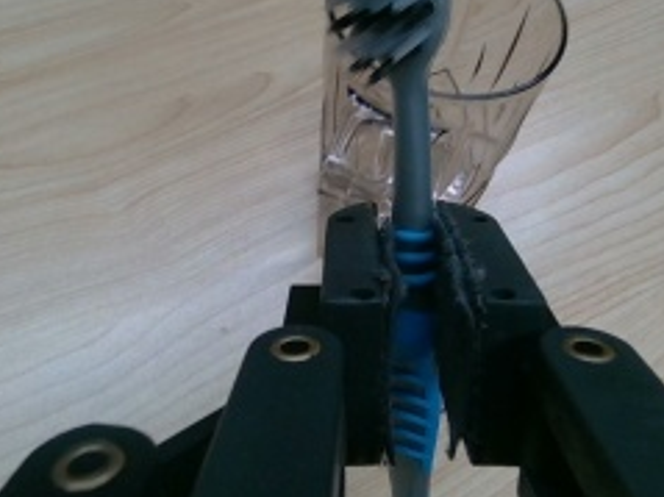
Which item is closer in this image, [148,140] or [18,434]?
[18,434]

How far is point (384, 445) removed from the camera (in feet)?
0.28

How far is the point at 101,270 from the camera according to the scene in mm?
245

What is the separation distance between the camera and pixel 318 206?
0.27 m

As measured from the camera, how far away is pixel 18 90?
0.924ft

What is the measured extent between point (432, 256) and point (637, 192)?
0.751 feet

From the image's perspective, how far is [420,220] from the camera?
96 mm

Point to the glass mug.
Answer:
(495, 81)

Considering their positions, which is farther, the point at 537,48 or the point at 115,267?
the point at 115,267

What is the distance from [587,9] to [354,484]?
11.46 inches

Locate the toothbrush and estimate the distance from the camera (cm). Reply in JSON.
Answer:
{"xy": [412, 165], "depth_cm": 9.2}

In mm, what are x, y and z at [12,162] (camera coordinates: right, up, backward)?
(-139, 38, -264)

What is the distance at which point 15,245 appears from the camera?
0.25 metres

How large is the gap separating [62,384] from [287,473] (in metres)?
0.20

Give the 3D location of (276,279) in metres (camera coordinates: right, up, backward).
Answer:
(-0.023, -0.012, -0.249)

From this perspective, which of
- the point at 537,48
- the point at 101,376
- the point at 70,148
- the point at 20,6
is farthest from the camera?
the point at 20,6

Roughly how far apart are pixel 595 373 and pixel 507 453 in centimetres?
1.9

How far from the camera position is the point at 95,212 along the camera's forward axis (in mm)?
256

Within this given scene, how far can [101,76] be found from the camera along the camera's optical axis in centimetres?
29.0
